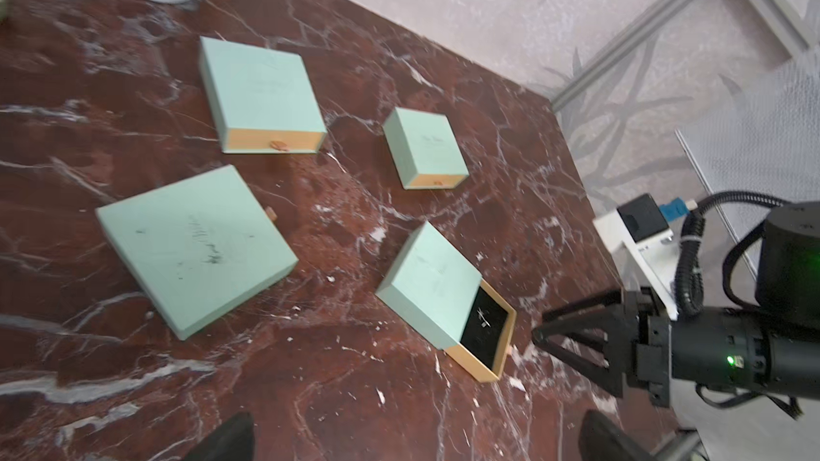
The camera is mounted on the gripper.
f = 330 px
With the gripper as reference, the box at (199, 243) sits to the left.
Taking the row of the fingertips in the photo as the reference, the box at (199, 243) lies above it.
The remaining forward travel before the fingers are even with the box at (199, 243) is 0.147 metres.
